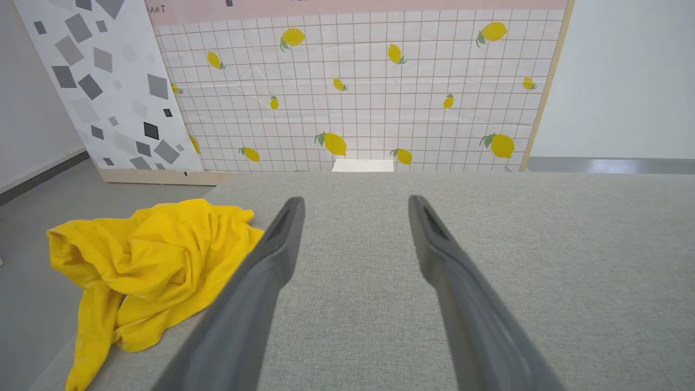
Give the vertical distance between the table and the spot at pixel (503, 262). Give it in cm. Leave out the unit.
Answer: 0.0
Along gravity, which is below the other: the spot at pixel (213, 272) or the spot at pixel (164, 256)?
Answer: spot at pixel (213, 272)
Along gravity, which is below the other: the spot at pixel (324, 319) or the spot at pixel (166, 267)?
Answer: spot at pixel (324, 319)
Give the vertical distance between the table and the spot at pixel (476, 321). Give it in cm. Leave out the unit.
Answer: 16.5
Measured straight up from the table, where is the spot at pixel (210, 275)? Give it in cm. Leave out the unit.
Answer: 2.5
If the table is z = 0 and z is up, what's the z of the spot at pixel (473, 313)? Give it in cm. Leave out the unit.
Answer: 16.5
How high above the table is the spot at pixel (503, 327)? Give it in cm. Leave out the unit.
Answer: 16.6
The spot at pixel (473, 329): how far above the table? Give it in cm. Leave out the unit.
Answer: 16.4
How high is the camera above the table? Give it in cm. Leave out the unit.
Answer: 22.6
